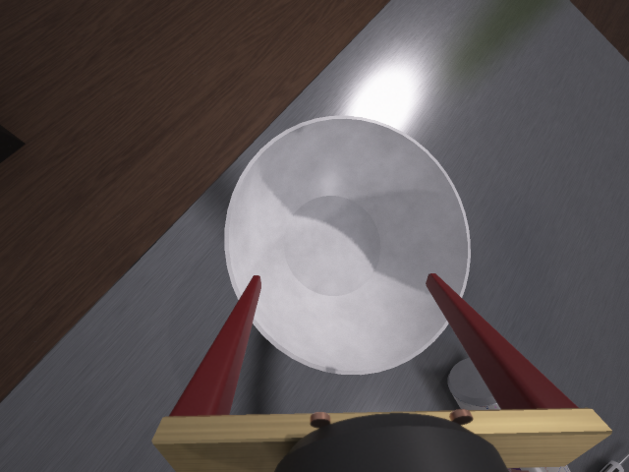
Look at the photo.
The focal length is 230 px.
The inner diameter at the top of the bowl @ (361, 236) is 8.3 inches.
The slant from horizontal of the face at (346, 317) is 44 degrees.
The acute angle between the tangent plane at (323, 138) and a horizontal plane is 75 degrees.
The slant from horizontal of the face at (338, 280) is 0 degrees.
